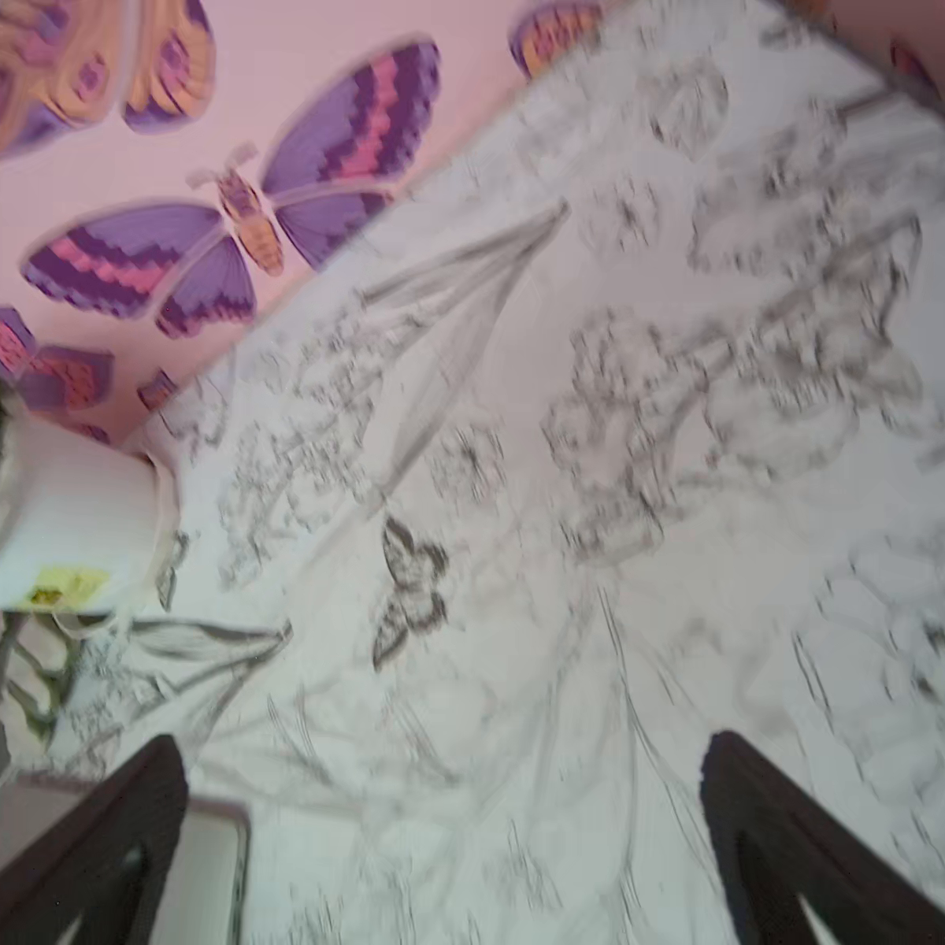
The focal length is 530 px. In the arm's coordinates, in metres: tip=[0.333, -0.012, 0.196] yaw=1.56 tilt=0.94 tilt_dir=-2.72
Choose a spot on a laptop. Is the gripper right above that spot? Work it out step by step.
Laptop: pixel (213, 866)
Where the gripper would land: (650, 711)
Offset right in the picture ≈ -0.281 m
Offset up in the picture ≈ -0.095 m
Picture right, in the arm's axes = (cos(yaw), sin(yaw)) = (cos(1.56), sin(1.56)) = (0.011, 1.000)
Picture up, in the arm's axes = (-sin(yaw), cos(yaw)) = (-1.000, 0.011)
Move = offset right × picture right + offset up × picture up = -0.281 × (0.011, 1.000) + (-0.095) × (-1.000, 0.011) = (0.092, -0.282) m
New position = tip + move = (0.333, -0.012) + (0.092, -0.282) = (0.425, -0.294) m
Length of the move = √(0.092² + (-0.282)²) = 0.297 m
Lined up (within 0.02 m)? 0.297 ≥ 0.02, so no
